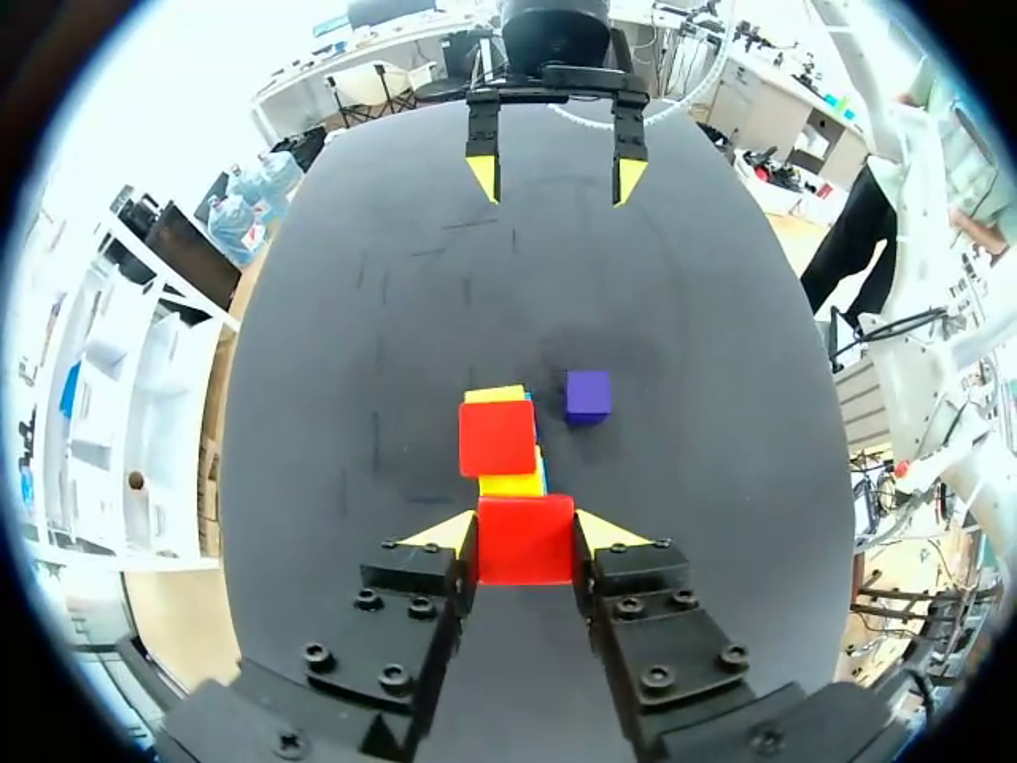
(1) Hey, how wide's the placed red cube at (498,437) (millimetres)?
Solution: around 30 mm
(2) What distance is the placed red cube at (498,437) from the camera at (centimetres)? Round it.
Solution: around 13 cm
